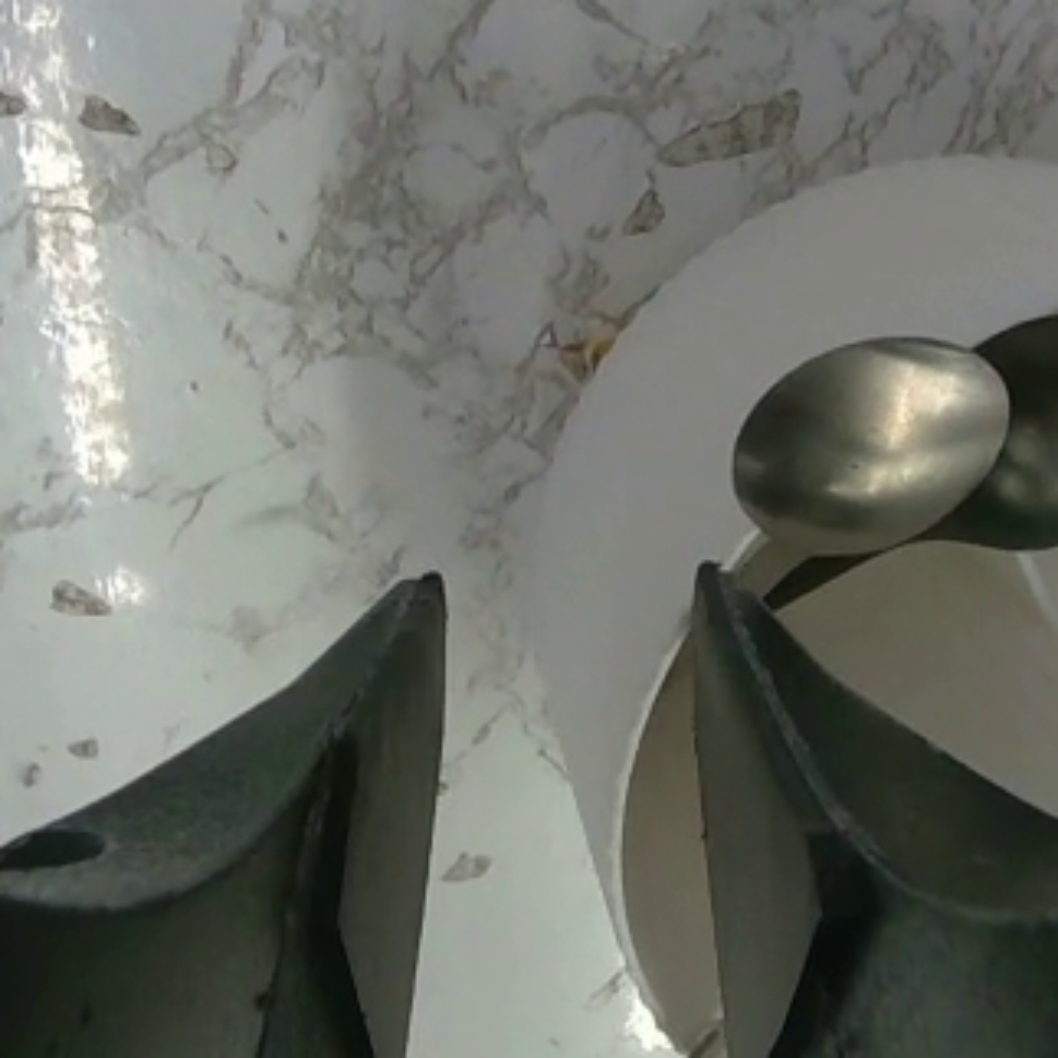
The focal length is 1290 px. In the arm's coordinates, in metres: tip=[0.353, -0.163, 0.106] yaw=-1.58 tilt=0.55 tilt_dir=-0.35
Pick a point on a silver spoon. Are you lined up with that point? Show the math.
Silver spoon: pixel (863, 450)
Where the gripper would land: (466, 360)
Gap right in the image ~ 0.034 m
Gap up in the image ~ 0.017 m, after correcting for the viewing angle (in raw pixels, the point is below the landing spot)
Image right, in the arm's axes = (cos(yaw), sin(yaw)) = (cos(-1.58), sin(-1.58)) = (-0.009, -1.000)
Image up, in the arm's axes = (-sin(yaw), cos(yaw)) = (1.000, -0.009)
Move = gap right * image right + gap up * image up = 0.034 * (-0.009, -1.000) + 0.017 * (1.000, -0.009) = (0.017, -0.034) m
Target = tip + move = (0.353, -0.163) + (0.017, -0.034) = (0.370, -0.197) m
Distance to move = sqrt(0.017**2 + (-0.034)**2) = 0.038 m
Lined up (within 0.02 m)? 0.038 >= 0.02, so no
